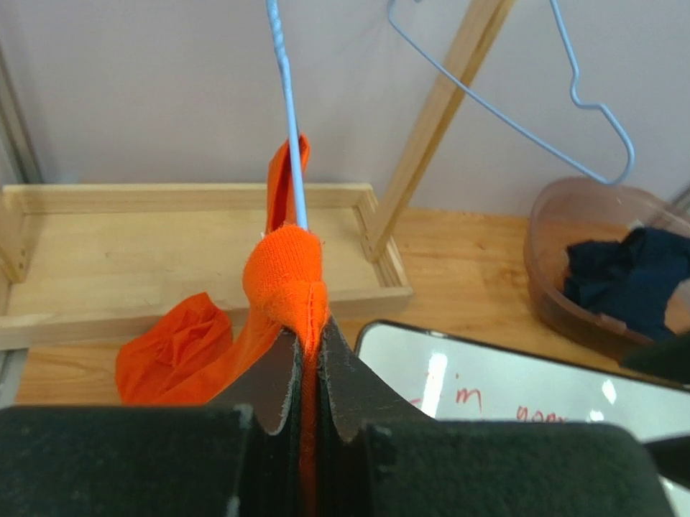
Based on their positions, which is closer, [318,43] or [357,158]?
[318,43]

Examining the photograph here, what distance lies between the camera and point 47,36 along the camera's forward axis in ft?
1.833

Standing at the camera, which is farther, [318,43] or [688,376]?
[318,43]

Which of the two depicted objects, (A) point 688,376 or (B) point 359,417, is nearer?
(B) point 359,417

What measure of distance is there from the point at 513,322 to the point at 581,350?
0.120 m

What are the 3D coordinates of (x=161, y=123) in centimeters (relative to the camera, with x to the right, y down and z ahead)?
(-27.5, -20.3, 68.1)

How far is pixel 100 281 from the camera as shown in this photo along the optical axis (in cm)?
63.5

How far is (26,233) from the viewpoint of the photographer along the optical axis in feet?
2.129

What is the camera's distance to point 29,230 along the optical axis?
0.653 metres

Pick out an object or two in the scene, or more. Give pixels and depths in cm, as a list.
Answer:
- orange t-shirt (282, 283): 13.1 cm

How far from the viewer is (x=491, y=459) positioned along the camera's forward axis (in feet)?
0.106

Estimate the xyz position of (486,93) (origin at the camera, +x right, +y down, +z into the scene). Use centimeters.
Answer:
(21.3, -25.1, 72.5)

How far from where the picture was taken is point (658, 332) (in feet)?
2.346

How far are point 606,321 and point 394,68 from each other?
0.470 meters

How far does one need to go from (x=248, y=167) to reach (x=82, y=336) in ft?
1.199

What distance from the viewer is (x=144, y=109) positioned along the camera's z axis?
2.164 ft

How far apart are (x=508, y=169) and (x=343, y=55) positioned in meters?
0.385

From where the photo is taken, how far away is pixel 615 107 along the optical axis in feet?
2.570
